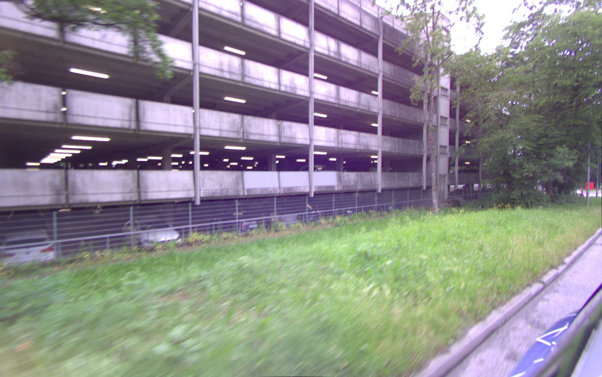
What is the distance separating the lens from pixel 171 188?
13915 mm

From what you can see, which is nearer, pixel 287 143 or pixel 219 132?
pixel 219 132

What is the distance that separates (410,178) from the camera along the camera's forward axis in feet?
90.5

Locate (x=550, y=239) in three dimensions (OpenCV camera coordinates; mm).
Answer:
(6235, 1283, 7659)

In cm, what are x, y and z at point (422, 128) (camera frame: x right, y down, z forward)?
(1295, -565, 3214)

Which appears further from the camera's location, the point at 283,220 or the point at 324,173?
the point at 324,173

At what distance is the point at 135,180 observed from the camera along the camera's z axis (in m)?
13.0

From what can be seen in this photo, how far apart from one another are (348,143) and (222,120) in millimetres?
9668

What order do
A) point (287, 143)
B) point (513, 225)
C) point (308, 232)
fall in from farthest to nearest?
point (287, 143)
point (308, 232)
point (513, 225)

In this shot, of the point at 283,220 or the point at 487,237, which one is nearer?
the point at 487,237

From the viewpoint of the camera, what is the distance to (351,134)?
22.1 meters

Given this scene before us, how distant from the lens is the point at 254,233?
54.8 ft

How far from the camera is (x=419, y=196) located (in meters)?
32.7

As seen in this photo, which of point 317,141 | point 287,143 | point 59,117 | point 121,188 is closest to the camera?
point 59,117

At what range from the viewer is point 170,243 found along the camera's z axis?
1409 centimetres

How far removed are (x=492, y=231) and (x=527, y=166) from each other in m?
16.8

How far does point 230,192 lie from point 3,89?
9.16 metres

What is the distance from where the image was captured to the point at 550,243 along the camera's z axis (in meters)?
7.06

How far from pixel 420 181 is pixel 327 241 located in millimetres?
17942

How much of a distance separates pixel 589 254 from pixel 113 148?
24.1 metres

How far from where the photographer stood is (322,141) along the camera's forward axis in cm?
2018

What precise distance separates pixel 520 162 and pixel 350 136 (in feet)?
39.7

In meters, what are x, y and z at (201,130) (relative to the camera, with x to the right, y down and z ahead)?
(-4.51, -2.46, 14.65)
